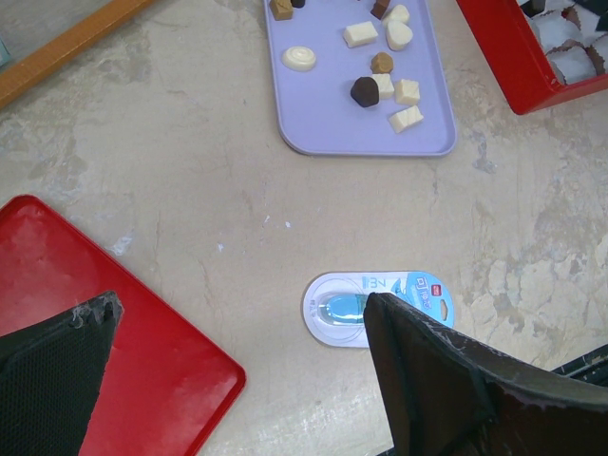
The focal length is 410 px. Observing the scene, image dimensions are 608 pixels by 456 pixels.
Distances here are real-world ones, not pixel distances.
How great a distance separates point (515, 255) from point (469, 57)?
0.868ft

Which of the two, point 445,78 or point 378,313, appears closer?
point 378,313

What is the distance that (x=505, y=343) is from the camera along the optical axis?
46.0 centimetres

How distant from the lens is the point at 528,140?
0.552 metres

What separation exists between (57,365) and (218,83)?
14.56 inches

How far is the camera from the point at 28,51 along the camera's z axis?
1.164 ft

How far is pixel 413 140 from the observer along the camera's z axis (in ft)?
1.583

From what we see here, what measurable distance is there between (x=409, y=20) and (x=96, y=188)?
16.98 inches

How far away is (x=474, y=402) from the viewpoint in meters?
0.085

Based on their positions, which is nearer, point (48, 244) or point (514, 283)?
point (48, 244)

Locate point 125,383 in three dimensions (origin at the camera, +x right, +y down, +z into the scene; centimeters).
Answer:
(-14.5, 12.6, 31.9)

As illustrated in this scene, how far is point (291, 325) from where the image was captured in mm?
380

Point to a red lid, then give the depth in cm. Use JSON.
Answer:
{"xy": [33, 285], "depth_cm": 31.2}

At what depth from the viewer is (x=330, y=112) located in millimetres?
453

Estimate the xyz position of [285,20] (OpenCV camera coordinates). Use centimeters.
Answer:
(-2.2, -23.6, 46.4)

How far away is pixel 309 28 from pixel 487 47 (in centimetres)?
25.1

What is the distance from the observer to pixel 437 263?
454 millimetres

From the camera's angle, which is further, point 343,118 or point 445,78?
point 445,78
